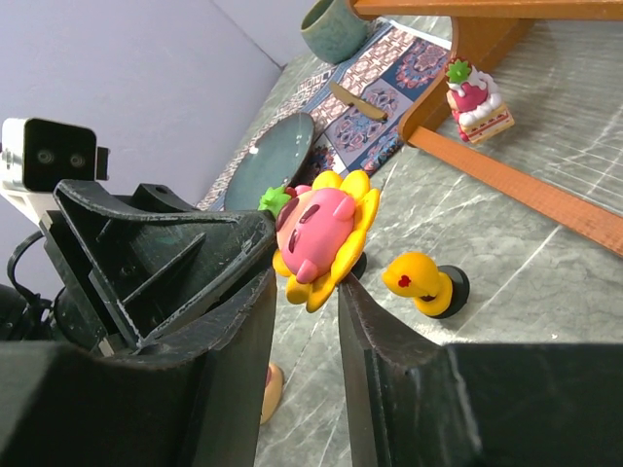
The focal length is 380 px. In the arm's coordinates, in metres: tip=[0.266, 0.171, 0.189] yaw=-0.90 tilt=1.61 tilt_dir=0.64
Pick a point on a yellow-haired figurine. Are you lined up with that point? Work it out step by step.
Yellow-haired figurine: at (438, 291)
Spot straight below the gripper: (305, 279)
Gap right in the picture ≈ -0.011 m, ignoring height (the point only appears right of the landing spot because of the viewpoint)
Gap up in the picture ≈ 0.074 m, ignoring height (the point only appears below the landing spot because of the viewpoint)
Picture right, in the arm's axes = (cos(yaw), sin(yaw)) = (cos(-0.90), sin(-0.90)) = (0.622, -0.783)
Picture up, in the arm's axes = (-sin(yaw), cos(yaw)) = (0.783, 0.622)
Move = gap right × picture right + gap up × picture up = -0.011 × (0.622, -0.783) + 0.074 × (0.783, 0.622) = (0.051, 0.055) m
Goal = tip + move = (0.266, 0.171) + (0.051, 0.055) = (0.317, 0.226) m
Distance to move = √(0.051² + 0.055²) = 0.075 m
Lined up (within 0.02 m)? 0.075 ≥ 0.02, so no
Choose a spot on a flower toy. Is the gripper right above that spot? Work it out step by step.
Flower toy: at (325, 218)
Spot straight below the gripper: (305, 279)
Gap right in the picture ≈ 0.023 m
Gap up in the picture ≈ 0.008 m
Picture right, in the arm's axes = (cos(yaw), sin(yaw)) = (cos(-0.90), sin(-0.90)) = (0.622, -0.783)
Picture up, in the arm's axes = (-sin(yaw), cos(yaw)) = (0.783, 0.622)
Move = gap right × picture right + gap up × picture up = 0.023 × (0.622, -0.783) + 0.008 × (0.783, 0.622) = (0.021, -0.013) m
Goal = tip + move = (0.266, 0.171) + (0.021, -0.013) = (0.287, 0.158) m
Distance to move = √(0.021² + (-0.013)²) = 0.025 m
Lined up (within 0.02 m)? 0.025 ≥ 0.02, so no
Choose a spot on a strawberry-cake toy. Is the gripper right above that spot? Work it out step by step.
Strawberry-cake toy: at (481, 114)
Spot straight below the gripper: (305, 279)
Gap right in the picture ≈ 0.072 m
Gap up in the picture ≈ 0.197 m
Picture right, in the arm's axes = (cos(yaw), sin(yaw)) = (cos(-0.90), sin(-0.90)) = (0.622, -0.783)
Picture up, in the arm's axes = (-sin(yaw), cos(yaw)) = (0.783, 0.622)
Move = gap right × picture right + gap up × picture up = 0.072 × (0.622, -0.783) + 0.197 × (0.783, 0.622) = (0.199, 0.066) m
Goal = tip + move = (0.266, 0.171) + (0.199, 0.066) = (0.465, 0.237) m
Distance to move = √(0.199² + 0.066²) = 0.210 m
Lined up (within 0.02 m)? 0.210 ≥ 0.02, so no
